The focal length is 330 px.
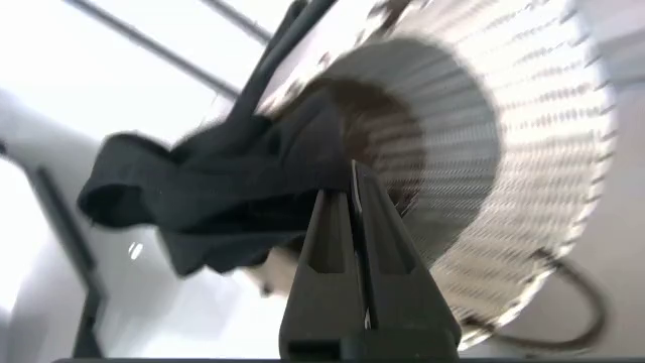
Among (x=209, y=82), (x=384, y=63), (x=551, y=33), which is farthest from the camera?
(x=209, y=82)

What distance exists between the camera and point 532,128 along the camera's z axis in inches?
19.52

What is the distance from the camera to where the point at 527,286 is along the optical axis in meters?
0.331

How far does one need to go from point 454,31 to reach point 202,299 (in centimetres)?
60.7

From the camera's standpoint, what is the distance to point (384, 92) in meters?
0.589

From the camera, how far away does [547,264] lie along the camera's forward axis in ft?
1.144

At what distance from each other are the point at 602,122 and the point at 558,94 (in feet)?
0.211

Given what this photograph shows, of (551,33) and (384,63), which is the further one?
(384,63)

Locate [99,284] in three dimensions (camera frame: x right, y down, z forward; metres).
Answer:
(-0.372, 0.178, 0.547)

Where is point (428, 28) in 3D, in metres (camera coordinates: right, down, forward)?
(0.138, -0.190, 0.410)

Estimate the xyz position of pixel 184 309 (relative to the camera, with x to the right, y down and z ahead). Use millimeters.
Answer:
(-250, 240, 603)

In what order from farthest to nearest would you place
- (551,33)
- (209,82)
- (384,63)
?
(209,82) → (384,63) → (551,33)

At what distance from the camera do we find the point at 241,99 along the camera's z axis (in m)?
0.640

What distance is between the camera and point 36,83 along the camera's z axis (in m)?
0.518

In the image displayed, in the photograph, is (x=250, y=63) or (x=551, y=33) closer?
(x=551, y=33)

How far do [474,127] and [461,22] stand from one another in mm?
218

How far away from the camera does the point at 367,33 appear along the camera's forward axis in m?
0.253

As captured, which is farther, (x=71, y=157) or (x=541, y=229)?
(x=71, y=157)

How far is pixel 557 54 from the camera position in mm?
405

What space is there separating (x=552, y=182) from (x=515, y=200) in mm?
52

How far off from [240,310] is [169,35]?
53.8 centimetres

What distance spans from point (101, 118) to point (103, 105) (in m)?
0.023

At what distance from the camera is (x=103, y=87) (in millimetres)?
555
